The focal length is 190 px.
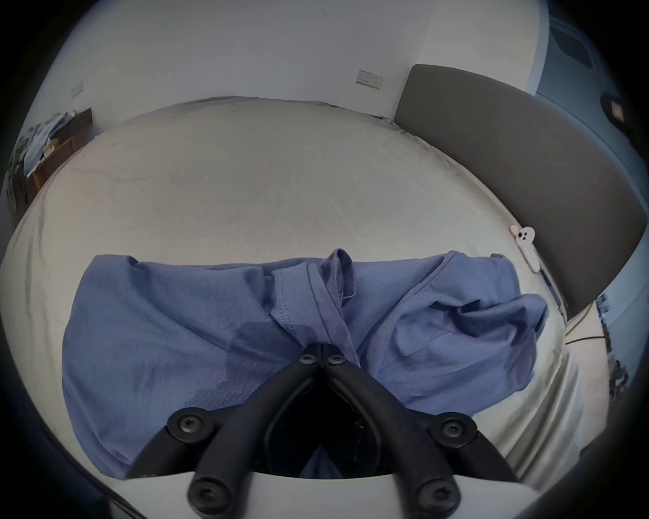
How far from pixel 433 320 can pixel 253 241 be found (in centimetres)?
17.5

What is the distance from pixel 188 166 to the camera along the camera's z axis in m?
0.224

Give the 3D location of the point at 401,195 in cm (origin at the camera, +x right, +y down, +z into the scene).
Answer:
(12.6, -10.8, 29.2)

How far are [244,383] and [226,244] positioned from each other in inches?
4.49

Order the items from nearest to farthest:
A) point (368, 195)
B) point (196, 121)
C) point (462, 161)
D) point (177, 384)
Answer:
point (177, 384) < point (368, 195) < point (196, 121) < point (462, 161)

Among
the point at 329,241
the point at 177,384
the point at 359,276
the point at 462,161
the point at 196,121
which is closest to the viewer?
the point at 177,384

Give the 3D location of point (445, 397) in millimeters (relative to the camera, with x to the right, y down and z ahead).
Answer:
(95, 108, 106)

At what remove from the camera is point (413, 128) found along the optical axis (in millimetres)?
899

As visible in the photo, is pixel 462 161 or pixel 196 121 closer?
pixel 196 121

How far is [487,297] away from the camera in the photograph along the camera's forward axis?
0.144 meters

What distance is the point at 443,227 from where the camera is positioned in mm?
264

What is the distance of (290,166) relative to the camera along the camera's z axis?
0.877ft

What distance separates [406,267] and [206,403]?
17.4 centimetres

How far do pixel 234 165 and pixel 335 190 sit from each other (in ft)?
0.508

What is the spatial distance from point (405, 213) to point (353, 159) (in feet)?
0.542

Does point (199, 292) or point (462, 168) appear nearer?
point (199, 292)

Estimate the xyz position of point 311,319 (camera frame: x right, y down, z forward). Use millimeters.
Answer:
(-8, 34, 109)

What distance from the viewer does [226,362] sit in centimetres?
10.0

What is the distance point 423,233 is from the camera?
237 millimetres

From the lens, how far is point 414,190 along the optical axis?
1.058ft

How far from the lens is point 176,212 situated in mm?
164

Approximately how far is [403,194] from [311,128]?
33.3 centimetres

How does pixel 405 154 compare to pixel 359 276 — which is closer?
pixel 359 276
